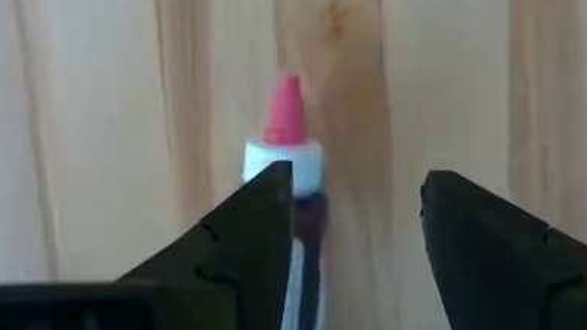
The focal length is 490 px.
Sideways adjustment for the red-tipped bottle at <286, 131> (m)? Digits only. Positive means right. -0.022
